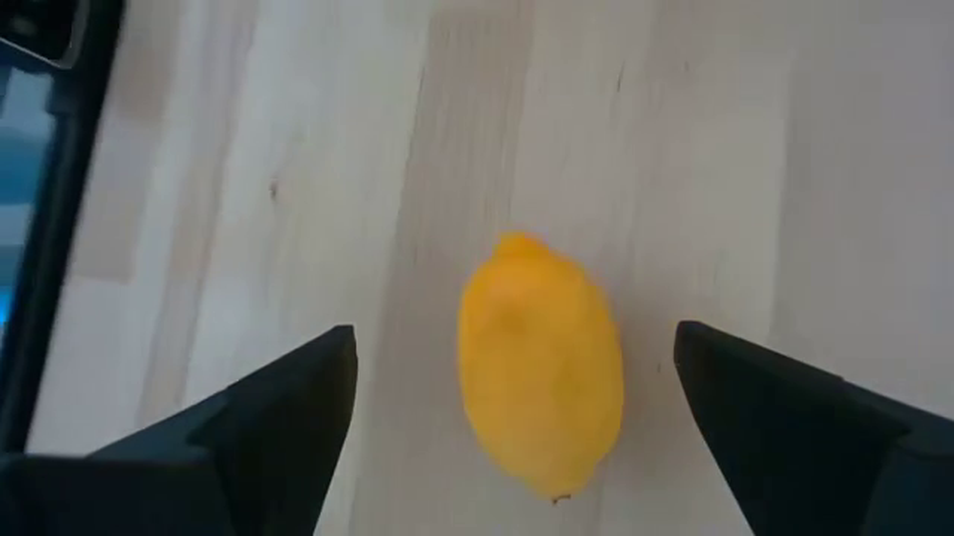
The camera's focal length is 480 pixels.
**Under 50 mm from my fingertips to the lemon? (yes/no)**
yes

